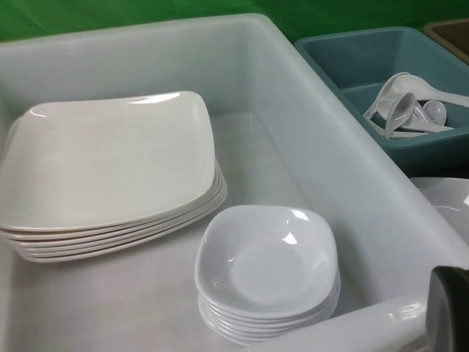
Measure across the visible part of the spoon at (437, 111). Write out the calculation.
Real size ≈ 4.3 cm
Edge pixels: (428, 101), (446, 121)
Size in pixels = √((446 - 428)² + (121 - 101)²) = 27 px
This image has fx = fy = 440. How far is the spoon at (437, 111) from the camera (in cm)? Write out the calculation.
Distance from the camera = focal length × real size / size in pixels = 440 × 4.3 / 27 = 70.1 cm
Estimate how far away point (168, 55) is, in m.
0.613
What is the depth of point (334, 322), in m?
0.276
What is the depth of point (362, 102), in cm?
74.6
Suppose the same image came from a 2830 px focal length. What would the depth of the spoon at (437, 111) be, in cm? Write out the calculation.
Distance from the camera = focal length × real size / size in pixels = 2830 × 4.3 / 27 = 450.7 cm
